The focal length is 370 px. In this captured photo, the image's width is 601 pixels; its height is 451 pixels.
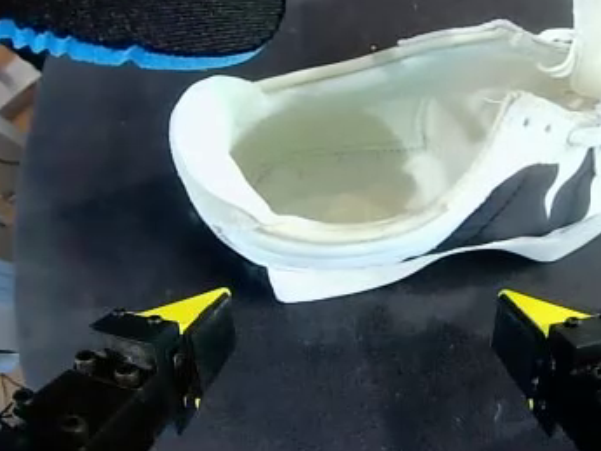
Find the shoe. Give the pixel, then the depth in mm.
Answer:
(427, 155), 179 mm

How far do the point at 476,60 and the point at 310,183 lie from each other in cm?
10.7

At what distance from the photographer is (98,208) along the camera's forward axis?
24.9cm

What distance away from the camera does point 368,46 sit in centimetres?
23.6

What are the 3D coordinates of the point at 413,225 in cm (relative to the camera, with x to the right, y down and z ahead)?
(3.7, 0.0, 11.6)

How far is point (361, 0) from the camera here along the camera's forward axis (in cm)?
24.7

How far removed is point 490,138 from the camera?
0.10 metres

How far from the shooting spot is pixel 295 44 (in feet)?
0.81

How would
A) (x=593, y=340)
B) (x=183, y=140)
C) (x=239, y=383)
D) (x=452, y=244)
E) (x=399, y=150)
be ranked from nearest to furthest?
(x=593, y=340) → (x=183, y=140) → (x=452, y=244) → (x=399, y=150) → (x=239, y=383)

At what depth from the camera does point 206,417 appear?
8.05 inches

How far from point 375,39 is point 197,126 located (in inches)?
7.36

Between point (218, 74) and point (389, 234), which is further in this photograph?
point (218, 74)

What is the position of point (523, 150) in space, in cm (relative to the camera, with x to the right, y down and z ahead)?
(7.4, -2.3, 10.4)

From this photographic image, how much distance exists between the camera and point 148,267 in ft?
0.76

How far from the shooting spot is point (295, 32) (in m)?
0.25

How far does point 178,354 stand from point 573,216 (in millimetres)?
169

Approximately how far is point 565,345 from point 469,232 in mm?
68

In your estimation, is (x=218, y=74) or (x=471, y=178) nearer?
(x=471, y=178)
